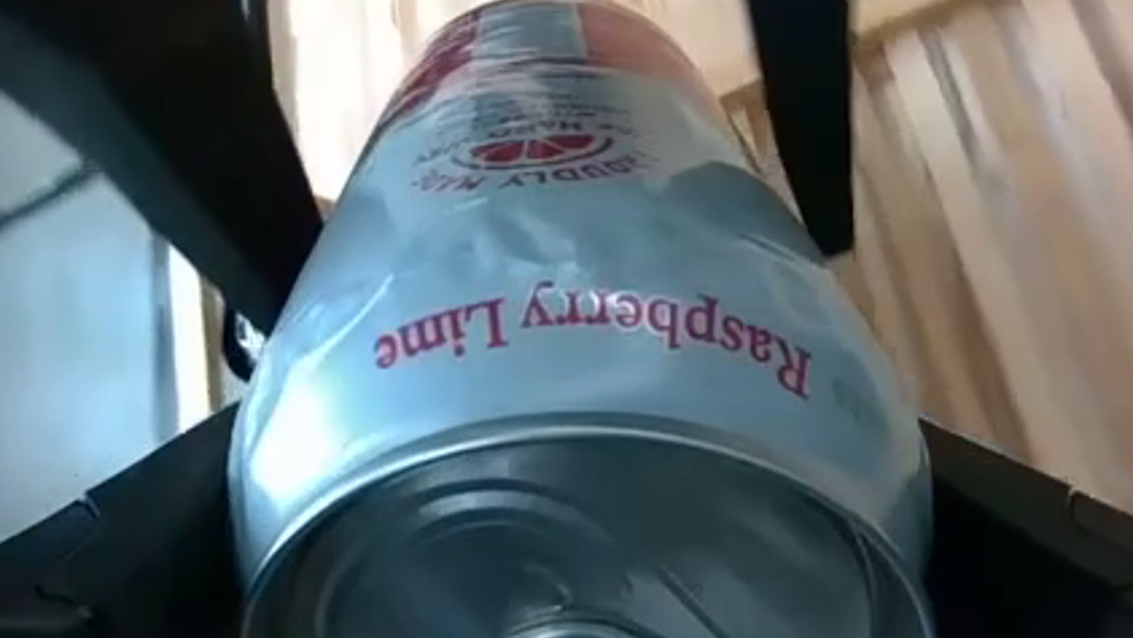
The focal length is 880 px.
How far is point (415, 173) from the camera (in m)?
0.088
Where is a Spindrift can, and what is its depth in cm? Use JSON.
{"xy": [582, 510], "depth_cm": 6.5}
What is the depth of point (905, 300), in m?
0.377
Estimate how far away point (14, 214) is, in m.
2.697
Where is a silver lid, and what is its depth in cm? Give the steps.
Pixel: (606, 596)
Edge pixels: (254, 593), (916, 593)
Apparent size = 916 - 254 = 662 px
Physical size ≈ 5.3 cm
Depth = focal length · physical size / apparent size = 880 · 5.3 / 662 = 7.0 cm
